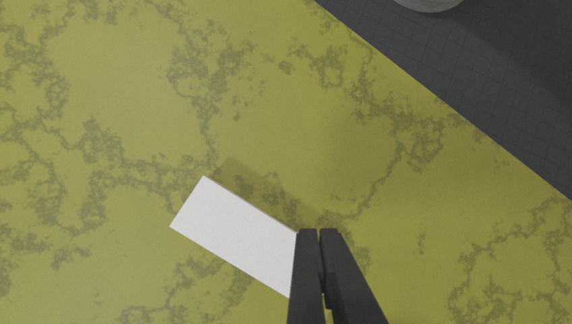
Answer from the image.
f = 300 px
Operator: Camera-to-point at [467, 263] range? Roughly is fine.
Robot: 8 in
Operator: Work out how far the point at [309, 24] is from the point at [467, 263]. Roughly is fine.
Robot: 8 in
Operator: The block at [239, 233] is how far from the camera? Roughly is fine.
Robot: 6 in
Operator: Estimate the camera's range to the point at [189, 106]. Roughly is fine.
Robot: 7 in
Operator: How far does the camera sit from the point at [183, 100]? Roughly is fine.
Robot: 7 in
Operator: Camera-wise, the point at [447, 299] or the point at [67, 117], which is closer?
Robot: The point at [67, 117]
